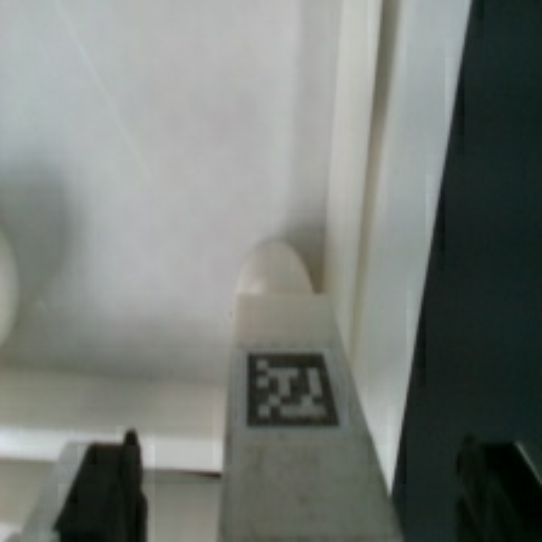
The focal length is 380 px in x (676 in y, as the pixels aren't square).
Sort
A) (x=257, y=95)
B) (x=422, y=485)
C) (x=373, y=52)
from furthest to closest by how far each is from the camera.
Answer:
(x=422, y=485), (x=257, y=95), (x=373, y=52)

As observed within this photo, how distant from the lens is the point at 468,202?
0.158 m

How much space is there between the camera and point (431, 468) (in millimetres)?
180

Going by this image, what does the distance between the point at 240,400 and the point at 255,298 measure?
31 millimetres

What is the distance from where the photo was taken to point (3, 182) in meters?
0.140

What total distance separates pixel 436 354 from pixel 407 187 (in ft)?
0.207

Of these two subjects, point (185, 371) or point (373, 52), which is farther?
point (185, 371)

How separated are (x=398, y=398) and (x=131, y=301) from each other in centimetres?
10.5

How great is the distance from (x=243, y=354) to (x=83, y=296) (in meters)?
0.085

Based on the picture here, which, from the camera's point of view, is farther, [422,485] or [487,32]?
[422,485]

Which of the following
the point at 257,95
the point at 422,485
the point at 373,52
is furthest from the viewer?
the point at 422,485

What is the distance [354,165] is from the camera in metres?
0.128

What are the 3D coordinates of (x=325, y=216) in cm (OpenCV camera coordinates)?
(2.0, -1.1, 15.3)

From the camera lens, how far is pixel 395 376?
0.456 ft

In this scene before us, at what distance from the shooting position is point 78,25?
0.133 meters

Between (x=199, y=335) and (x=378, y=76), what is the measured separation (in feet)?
0.291

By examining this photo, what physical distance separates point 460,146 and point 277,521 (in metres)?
0.124

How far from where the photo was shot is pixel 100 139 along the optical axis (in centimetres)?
14.0

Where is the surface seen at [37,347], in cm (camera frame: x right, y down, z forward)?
(-9.4, 1.8, 15.2)

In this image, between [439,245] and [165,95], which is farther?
[439,245]

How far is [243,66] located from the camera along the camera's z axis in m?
0.140

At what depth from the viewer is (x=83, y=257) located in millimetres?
148

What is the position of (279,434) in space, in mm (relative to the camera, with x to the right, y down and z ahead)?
(1, 20, 82)
